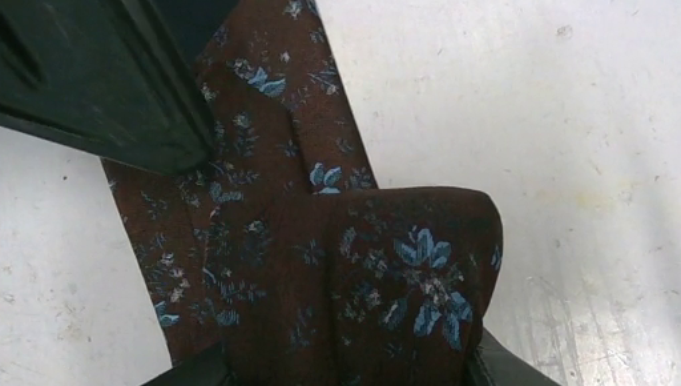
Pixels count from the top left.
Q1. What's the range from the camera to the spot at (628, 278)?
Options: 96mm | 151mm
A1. 151mm

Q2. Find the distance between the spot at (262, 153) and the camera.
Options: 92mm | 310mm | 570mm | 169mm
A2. 169mm

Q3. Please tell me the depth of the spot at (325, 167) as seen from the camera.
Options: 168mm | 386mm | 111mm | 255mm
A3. 168mm

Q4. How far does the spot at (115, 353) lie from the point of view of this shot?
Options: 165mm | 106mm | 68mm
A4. 165mm

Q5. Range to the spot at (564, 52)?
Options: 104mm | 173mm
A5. 173mm

